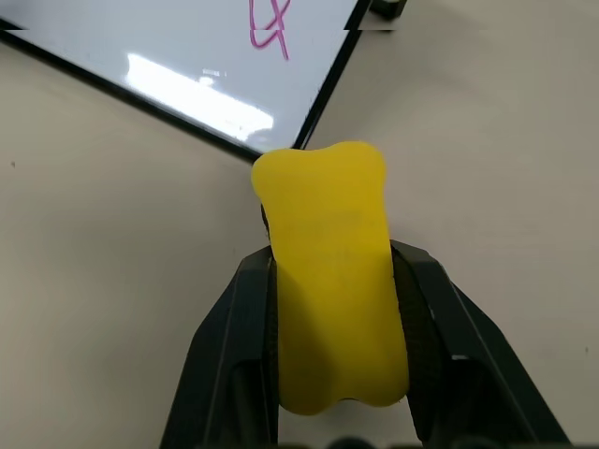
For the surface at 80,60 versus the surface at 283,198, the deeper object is the surface at 80,60.
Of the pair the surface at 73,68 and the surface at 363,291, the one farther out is the surface at 73,68.
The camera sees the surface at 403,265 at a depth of 3.2 in.
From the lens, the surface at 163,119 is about 6.5 in away.
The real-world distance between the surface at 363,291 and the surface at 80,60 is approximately 6.5 in.
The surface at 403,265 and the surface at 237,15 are 5.3 in apart.
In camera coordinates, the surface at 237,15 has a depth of 6.2 in.
